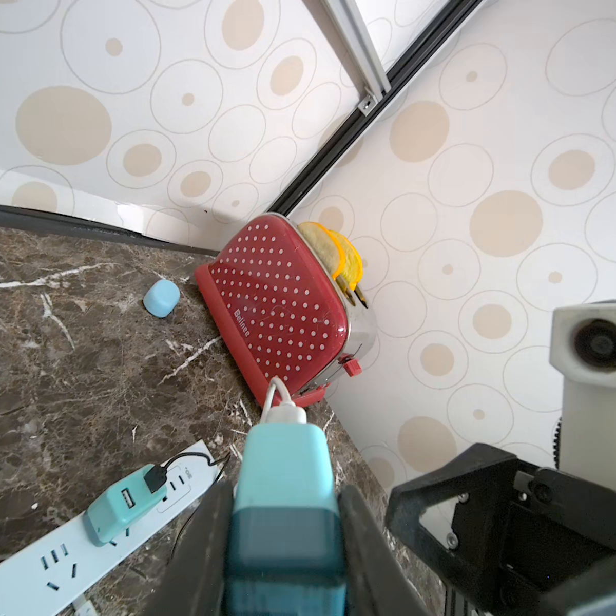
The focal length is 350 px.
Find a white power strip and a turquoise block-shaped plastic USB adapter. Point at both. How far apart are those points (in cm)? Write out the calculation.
White power strip: at (34, 584), depth ≈ 21.2 cm
Turquoise block-shaped plastic USB adapter: at (126, 501), depth ≈ 23.5 cm
Difference in the image plane ≈ 6.0 cm
Depth difference = 23.5 - 21.2 = 2.3 cm
Distance = √(difference in the image plane² + depth difference²) = √(6.0² + 2.3²) = 6.4 cm
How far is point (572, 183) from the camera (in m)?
0.548
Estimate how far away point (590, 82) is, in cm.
53.5
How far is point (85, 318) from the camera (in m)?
0.396
